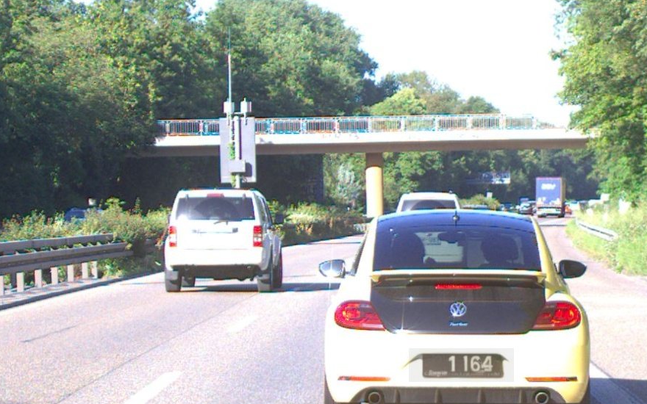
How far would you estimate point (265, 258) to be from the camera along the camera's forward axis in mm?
41711

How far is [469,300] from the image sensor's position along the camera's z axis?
15658 millimetres

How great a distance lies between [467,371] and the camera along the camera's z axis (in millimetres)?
15275

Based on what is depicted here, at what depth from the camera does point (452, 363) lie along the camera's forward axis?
15308 millimetres

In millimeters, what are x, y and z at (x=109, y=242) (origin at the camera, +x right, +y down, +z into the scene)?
(-4447, 825, 52430)

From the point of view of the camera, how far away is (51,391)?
2039 cm

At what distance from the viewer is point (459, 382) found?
15359 millimetres

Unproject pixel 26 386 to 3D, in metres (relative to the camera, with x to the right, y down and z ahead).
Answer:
(-2.52, 1.56, 21.40)

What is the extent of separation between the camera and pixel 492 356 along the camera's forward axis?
15.3 m

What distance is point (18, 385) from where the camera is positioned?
2130 cm

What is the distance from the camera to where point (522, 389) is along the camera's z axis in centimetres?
1517

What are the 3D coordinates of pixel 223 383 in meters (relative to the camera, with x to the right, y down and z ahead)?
(-0.85, 1.55, 21.56)
